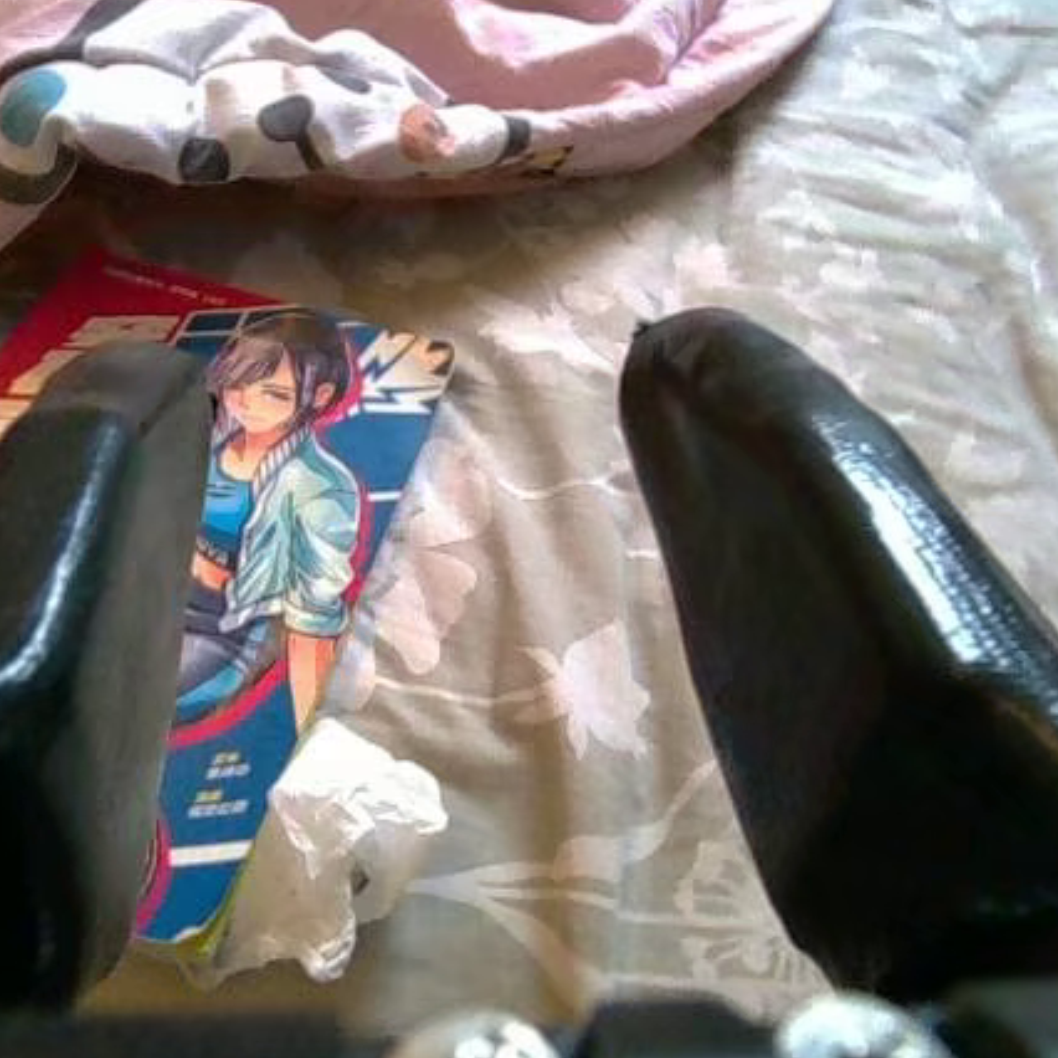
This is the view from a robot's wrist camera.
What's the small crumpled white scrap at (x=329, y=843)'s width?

3.4 cm

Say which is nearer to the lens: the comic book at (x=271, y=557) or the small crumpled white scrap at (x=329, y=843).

the small crumpled white scrap

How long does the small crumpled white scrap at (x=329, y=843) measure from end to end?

5.4 cm

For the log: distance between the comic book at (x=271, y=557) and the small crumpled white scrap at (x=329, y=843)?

9.5 cm

